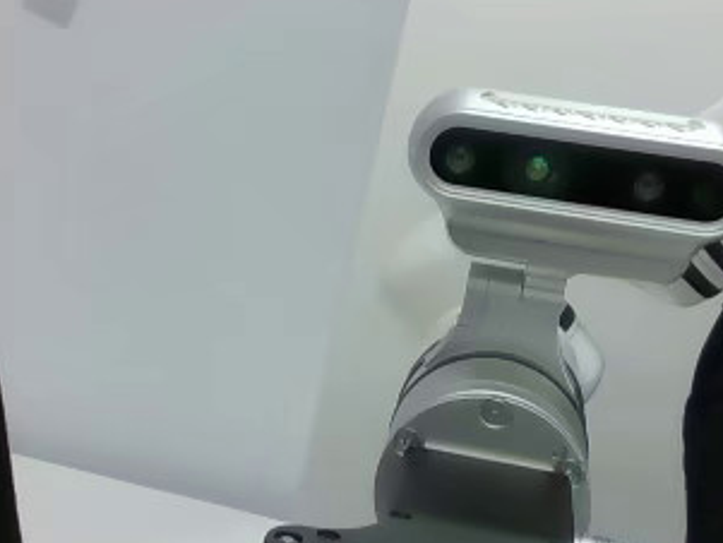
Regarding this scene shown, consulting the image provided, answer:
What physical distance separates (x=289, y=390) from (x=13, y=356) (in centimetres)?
17.1

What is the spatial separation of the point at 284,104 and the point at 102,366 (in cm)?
19.1

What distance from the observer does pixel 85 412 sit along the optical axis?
0.874m

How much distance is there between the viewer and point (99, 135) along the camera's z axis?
0.861m

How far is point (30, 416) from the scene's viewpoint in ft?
2.882

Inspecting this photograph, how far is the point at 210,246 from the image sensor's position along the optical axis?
0.861 meters

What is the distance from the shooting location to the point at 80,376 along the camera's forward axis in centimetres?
87.2

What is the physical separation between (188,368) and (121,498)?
90 mm

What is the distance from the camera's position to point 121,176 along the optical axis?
0.862 meters

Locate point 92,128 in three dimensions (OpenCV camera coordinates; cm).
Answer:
(-16.0, -8.5, 86.1)

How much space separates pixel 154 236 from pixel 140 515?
168 mm

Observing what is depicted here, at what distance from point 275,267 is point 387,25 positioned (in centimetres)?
15.5

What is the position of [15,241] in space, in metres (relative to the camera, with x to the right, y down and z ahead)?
(-0.208, -0.018, 0.869)

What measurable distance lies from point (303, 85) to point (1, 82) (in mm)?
181

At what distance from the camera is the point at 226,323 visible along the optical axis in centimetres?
86.3

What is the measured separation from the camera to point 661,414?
178.3 cm

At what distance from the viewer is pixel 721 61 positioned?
176.5 centimetres

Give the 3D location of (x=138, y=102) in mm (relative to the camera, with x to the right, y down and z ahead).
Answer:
(-132, -100, 858)
